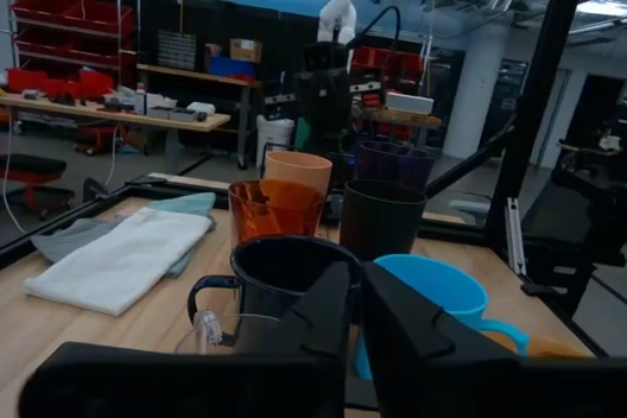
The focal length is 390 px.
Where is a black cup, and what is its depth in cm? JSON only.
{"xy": [382, 209], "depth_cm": 32.8}
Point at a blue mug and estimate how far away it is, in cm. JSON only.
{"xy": [439, 280], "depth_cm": 29.7}
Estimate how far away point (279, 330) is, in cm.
6.7
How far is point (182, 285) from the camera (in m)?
0.473
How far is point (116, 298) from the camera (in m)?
0.416
